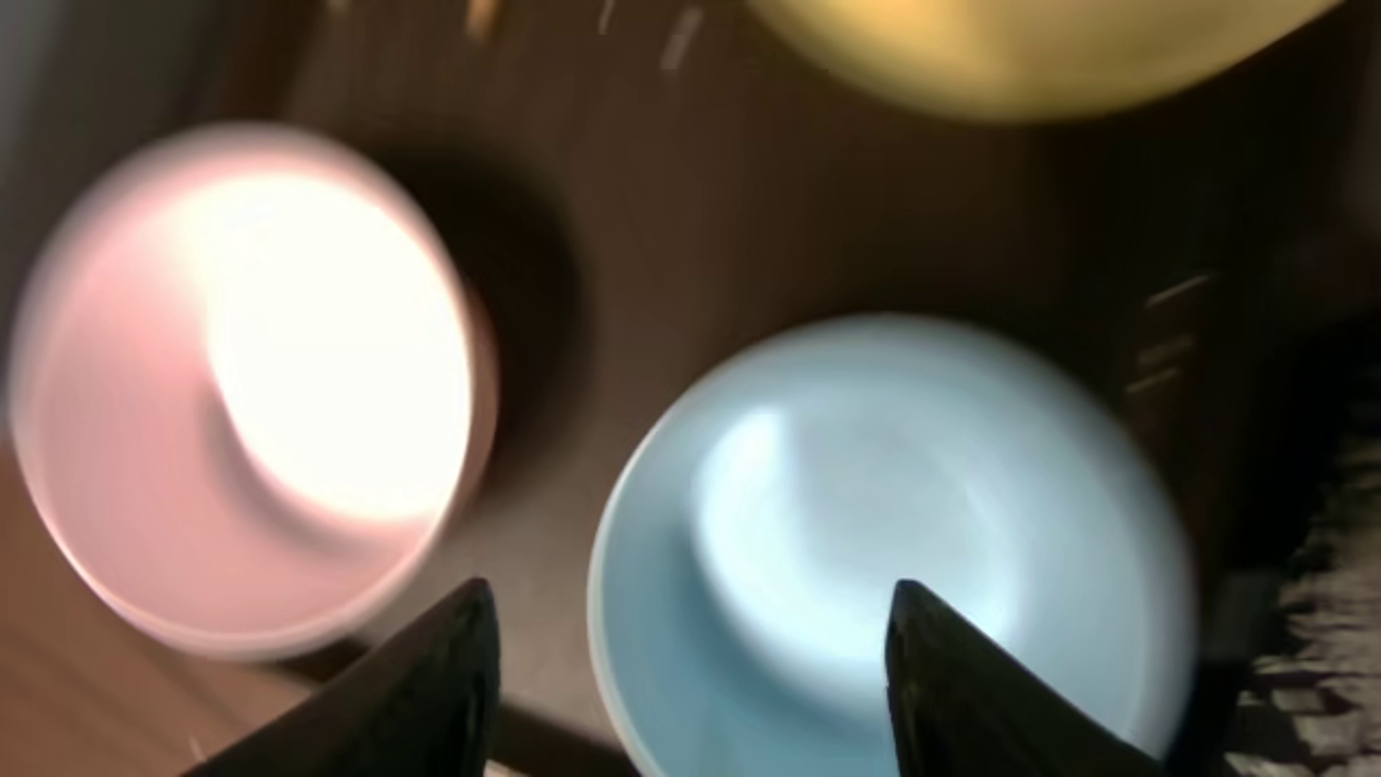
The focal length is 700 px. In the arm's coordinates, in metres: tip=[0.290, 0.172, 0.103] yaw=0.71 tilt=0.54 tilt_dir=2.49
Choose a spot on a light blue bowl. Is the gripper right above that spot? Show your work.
Light blue bowl: pixel (885, 452)
Where the gripper would land: (730, 544)
Gap right in the picture ≈ 0.043 m
Gap up in the picture ≈ 0.027 m
Picture right, in the arm's axes = (cos(yaw), sin(yaw)) = (cos(0.71), sin(0.71)) = (0.758, 0.652)
Picture up, in the arm's axes = (-sin(yaw), cos(yaw)) = (-0.652, 0.758)
Move = gap right × picture right + gap up × picture up = 0.043 × (0.758, 0.652) + 0.027 × (-0.652, 0.758) = (0.015, 0.049) m
New position = tip + move = (0.290, 0.172) + (0.015, 0.049) = (0.305, 0.221) m
Length of the move = √(0.015² + 0.049²) = 0.051 m
Lined up (within 0.02 m)? 0.051 ≥ 0.02, so no
